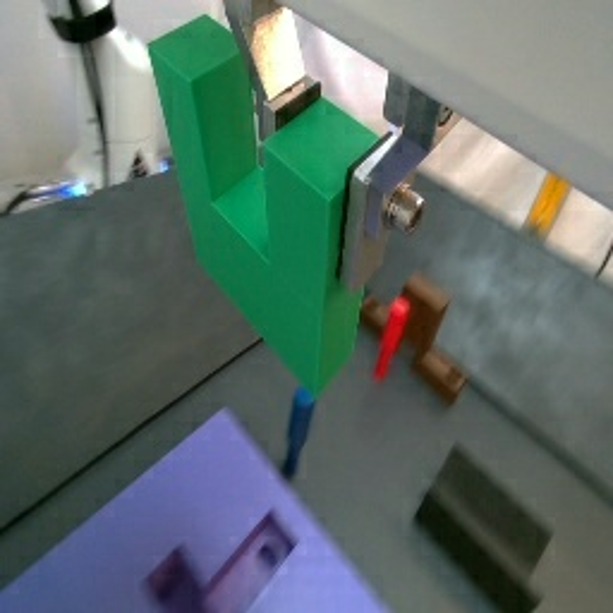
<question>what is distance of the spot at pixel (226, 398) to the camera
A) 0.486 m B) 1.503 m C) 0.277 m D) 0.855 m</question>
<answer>A</answer>
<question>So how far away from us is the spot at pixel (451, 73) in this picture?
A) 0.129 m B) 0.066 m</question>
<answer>B</answer>
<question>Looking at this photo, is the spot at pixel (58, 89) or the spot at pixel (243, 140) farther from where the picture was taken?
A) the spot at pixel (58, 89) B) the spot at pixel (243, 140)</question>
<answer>A</answer>
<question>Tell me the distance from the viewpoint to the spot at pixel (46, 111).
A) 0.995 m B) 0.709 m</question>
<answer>B</answer>
